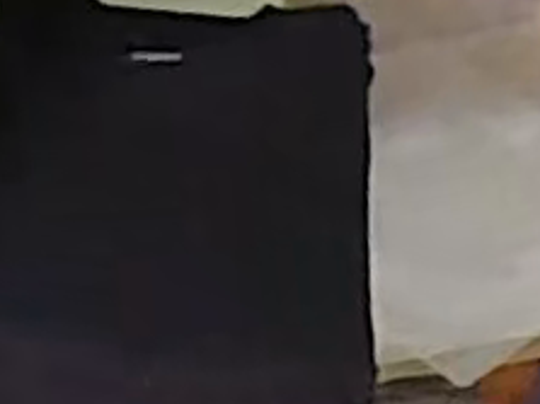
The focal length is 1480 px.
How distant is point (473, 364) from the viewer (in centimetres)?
117.7

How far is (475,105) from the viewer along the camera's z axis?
1.419 m

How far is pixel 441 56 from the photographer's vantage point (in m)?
1.442

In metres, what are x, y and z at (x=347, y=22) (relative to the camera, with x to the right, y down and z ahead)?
(0.043, -0.101, 0.852)

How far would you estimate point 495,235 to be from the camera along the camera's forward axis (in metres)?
1.262

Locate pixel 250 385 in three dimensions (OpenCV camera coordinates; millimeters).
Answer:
(-9, 89, 717)

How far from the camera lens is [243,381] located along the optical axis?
0.717 m

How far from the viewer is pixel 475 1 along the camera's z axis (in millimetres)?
1436

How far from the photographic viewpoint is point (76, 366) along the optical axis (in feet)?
2.318

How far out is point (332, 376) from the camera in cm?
71.7

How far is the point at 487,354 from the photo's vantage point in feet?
3.879

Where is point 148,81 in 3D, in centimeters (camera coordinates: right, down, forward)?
(-6.4, -6.4, 79.0)
